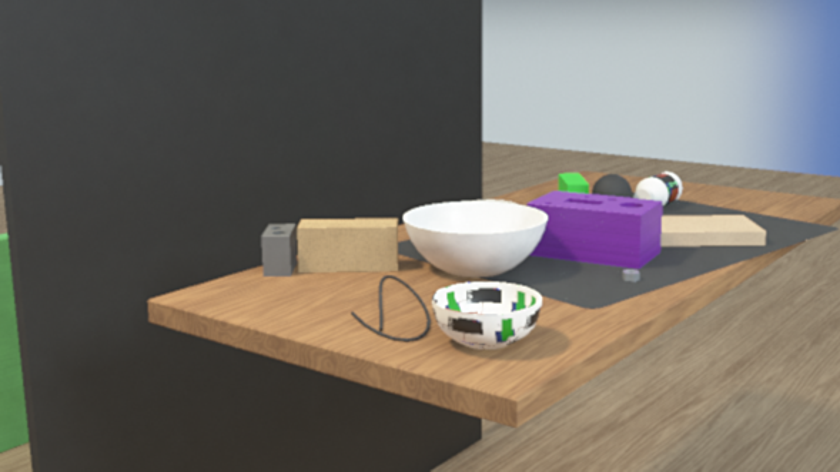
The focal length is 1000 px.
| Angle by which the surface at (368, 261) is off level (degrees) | 90° |
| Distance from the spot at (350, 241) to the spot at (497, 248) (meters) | 0.20 meters |
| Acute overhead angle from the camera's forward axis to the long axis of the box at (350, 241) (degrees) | 90° |
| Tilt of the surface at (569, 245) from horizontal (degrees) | 90° |
